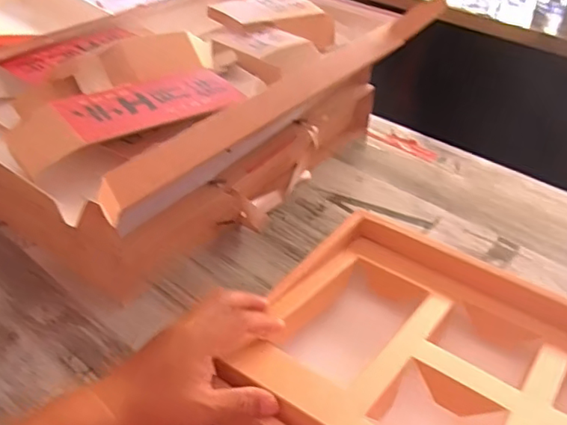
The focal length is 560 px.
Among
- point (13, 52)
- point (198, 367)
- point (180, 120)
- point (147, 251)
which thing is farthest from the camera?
point (13, 52)

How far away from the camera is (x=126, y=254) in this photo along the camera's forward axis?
0.55 metres

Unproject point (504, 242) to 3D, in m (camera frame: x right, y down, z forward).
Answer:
(0.274, 0.037, 0.696)

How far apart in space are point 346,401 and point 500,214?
1.359 feet

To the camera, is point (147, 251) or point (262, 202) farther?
point (262, 202)

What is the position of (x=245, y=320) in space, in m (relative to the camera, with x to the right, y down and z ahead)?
(-0.031, 0.088, 0.456)

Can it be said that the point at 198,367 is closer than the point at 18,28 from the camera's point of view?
Yes

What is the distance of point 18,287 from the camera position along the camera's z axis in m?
0.62

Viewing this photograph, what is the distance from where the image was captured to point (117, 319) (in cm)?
58.6

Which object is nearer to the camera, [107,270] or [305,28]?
[107,270]

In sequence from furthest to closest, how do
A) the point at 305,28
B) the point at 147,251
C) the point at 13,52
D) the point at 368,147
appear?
the point at 368,147 → the point at 305,28 → the point at 13,52 → the point at 147,251

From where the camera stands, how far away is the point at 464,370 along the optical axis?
47.7cm

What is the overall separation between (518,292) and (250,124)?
327 millimetres

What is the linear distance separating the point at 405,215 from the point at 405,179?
0.08 metres

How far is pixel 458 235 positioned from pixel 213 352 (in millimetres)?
392

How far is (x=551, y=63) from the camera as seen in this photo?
1.15m

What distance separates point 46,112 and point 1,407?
0.27 metres

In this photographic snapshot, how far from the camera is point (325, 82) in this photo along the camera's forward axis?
615 millimetres

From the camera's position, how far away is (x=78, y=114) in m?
0.50

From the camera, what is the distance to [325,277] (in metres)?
0.57

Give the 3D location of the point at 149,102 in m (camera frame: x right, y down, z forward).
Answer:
(-0.128, -0.105, 0.535)

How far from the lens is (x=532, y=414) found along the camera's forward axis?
440 mm

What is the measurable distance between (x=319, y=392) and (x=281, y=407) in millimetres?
33
